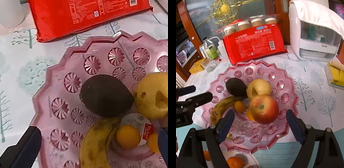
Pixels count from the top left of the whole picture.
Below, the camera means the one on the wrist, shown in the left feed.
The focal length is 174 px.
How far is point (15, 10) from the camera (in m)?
0.351
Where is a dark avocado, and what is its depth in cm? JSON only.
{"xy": [105, 95], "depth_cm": 22.2}
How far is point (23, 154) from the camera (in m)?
0.085
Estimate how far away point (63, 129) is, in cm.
21.6
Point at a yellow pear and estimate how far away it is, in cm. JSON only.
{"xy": [156, 94], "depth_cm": 22.9}
